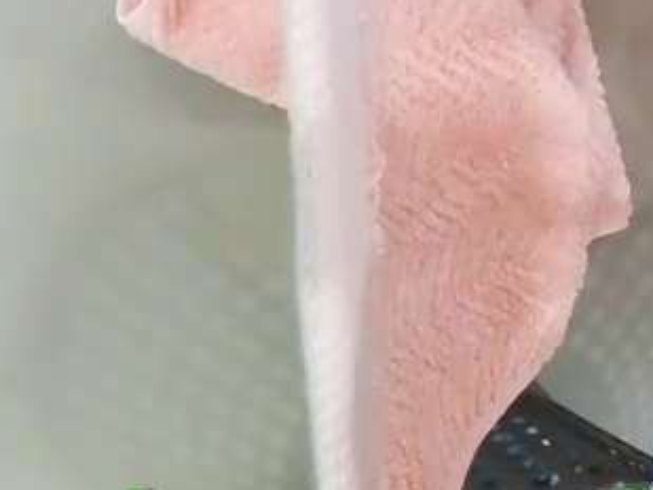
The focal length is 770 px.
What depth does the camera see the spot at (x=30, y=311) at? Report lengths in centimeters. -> 44.8 cm
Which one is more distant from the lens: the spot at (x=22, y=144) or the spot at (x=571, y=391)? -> the spot at (x=571, y=391)
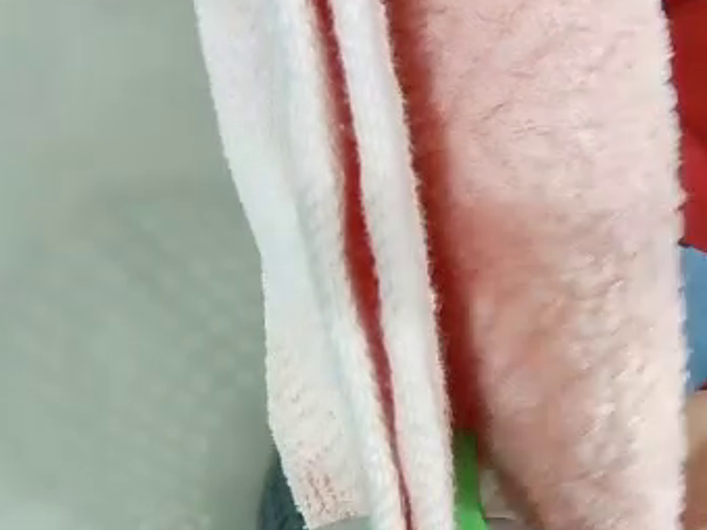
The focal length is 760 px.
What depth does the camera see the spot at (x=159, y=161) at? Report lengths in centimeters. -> 49.1 cm
